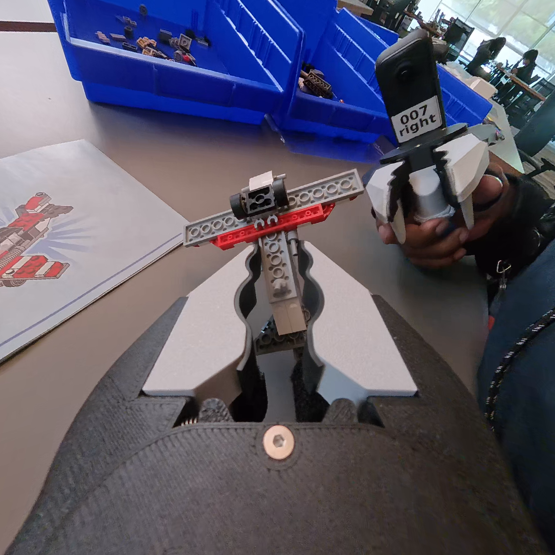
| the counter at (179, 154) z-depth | 25 cm |
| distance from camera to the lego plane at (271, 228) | 14 cm |
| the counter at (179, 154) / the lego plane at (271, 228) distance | 17 cm |
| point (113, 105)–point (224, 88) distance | 11 cm |
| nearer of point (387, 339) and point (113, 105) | point (387, 339) |
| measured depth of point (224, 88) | 26 cm |
